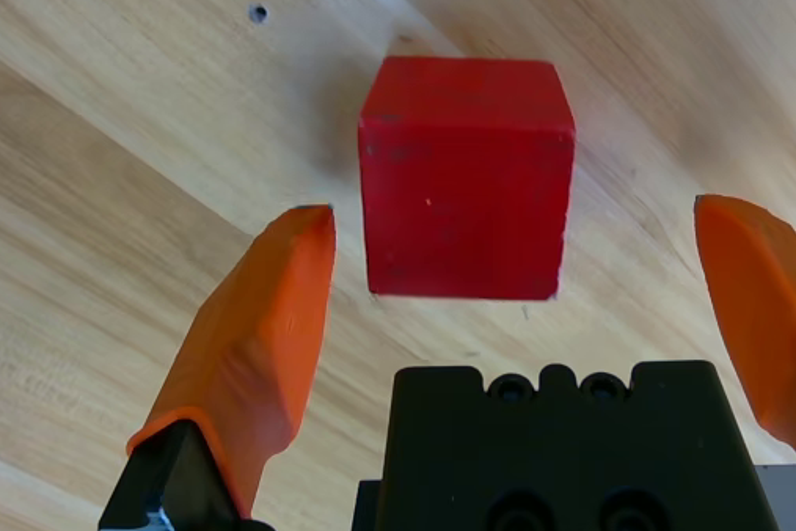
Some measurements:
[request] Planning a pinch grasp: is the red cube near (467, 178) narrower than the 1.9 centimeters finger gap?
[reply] No.
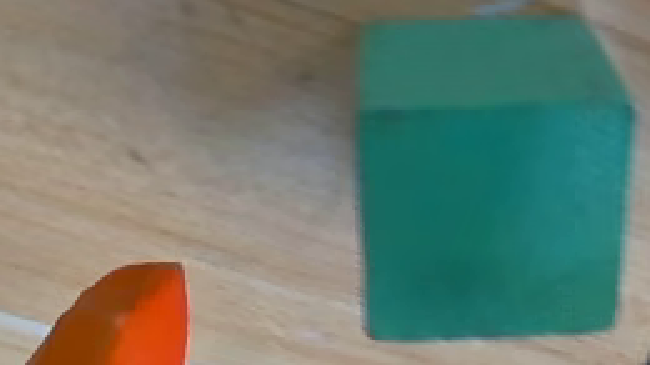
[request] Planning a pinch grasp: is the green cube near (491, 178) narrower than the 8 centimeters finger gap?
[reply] Yes.
